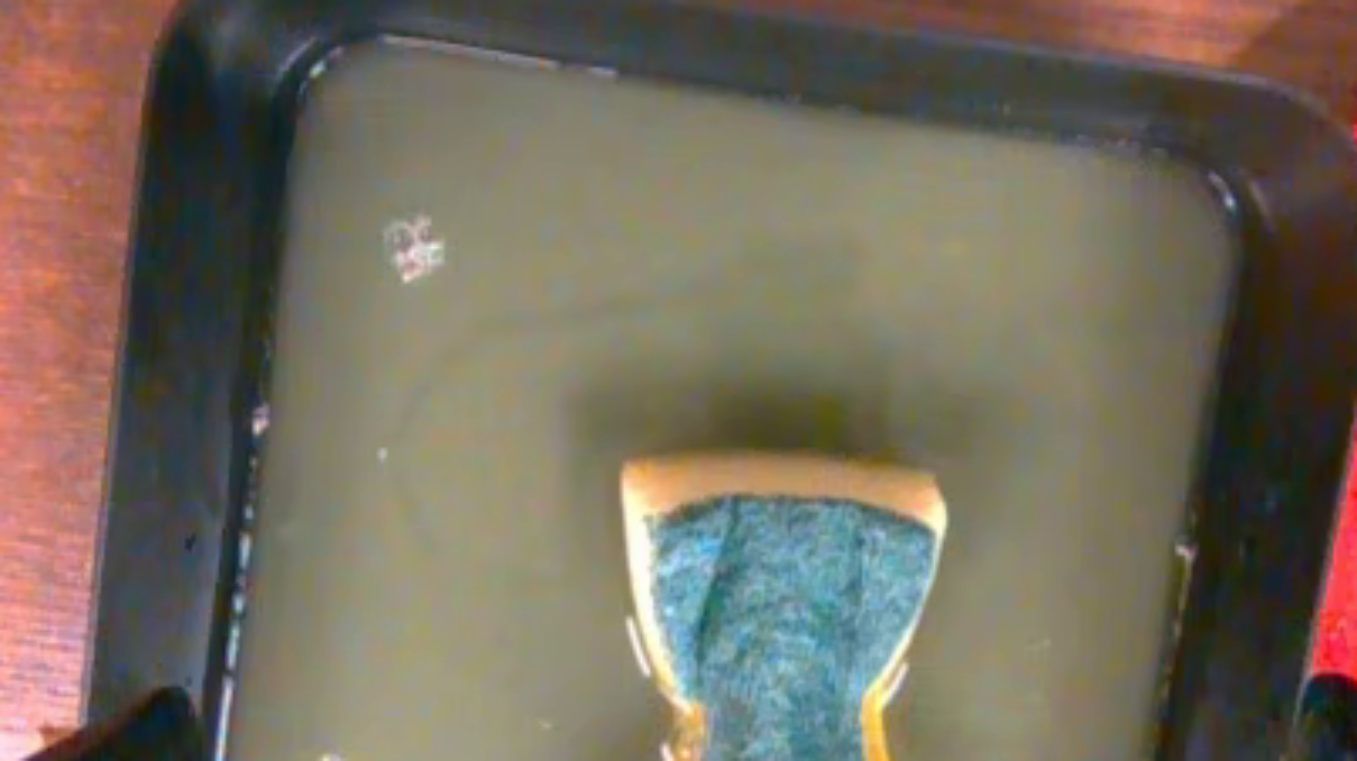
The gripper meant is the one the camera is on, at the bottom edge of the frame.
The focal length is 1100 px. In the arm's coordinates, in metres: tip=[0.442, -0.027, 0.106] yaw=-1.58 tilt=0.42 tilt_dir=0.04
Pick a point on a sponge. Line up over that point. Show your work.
Sponge: at (779, 540)
Spot straight below the gripper: (762, 549)
Offset right in the picture ≈ 0.002 m
Offset up in the picture ≈ 0.001 m
Picture right, in the arm's axes = (cos(yaw), sin(yaw)) = (cos(-1.58), sin(-1.58)) = (-0.009, -1.000)
Picture up, in the arm's axes = (-sin(yaw), cos(yaw)) = (1.000, -0.009)
Move = offset right × picture right + offset up × picture up = 0.002 × (-0.009, -1.000) + 0.001 × (1.000, -0.009) = (0.001, -0.002) m
New position = tip + move = (0.442, -0.027) + (0.001, -0.002) = (0.443, -0.029) m
Length of the move = √(0.001² + (-0.002)²) = 0.002 m
Lined up to begin with (within 0.02 m)? 0.002 < 0.02, so yes
